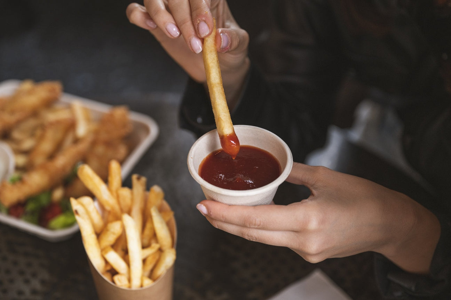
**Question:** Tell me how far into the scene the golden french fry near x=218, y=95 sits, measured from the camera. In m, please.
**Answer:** roughly 0.323 m

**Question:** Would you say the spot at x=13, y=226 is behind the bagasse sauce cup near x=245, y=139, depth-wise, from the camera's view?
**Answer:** yep

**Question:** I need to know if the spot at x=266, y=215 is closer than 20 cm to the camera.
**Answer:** nope

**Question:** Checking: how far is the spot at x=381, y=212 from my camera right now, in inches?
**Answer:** roughly 13.2 in

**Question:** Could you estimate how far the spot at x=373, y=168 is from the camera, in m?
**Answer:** roughly 0.505 m

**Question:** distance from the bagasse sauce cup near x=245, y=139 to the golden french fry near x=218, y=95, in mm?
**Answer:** roughly 43 mm

